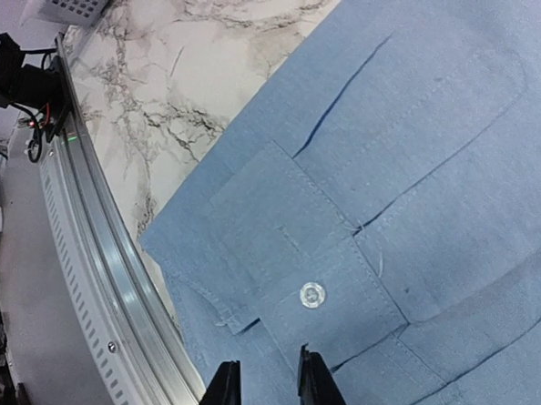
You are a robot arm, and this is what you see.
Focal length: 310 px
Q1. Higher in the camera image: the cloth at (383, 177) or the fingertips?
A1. The cloth at (383, 177).

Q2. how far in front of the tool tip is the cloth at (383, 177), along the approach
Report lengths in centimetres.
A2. 5.8 cm.

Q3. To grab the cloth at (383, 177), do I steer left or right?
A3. Right.

